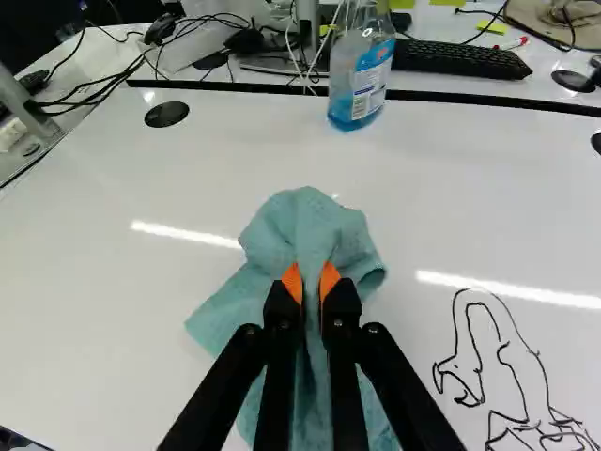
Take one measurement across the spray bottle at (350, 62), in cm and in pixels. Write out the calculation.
True size ≈ 9.8 cm
Edges: (329, 59), (390, 69)
Size in the image = √((390 - 329)² + (69 - 59)²) = 62 px
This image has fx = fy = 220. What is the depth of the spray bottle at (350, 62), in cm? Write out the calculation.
Distance from the camera = focal length · true size / size in the image = 220 · 9.8 / 62 = 34.8 cm
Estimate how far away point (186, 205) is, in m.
0.328
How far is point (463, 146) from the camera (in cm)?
37.0
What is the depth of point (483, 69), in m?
0.447
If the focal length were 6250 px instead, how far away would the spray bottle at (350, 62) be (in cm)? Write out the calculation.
Distance from the camera = focal length · true size / size in the image = 6250 · 9.8 / 62 = 987.9 cm
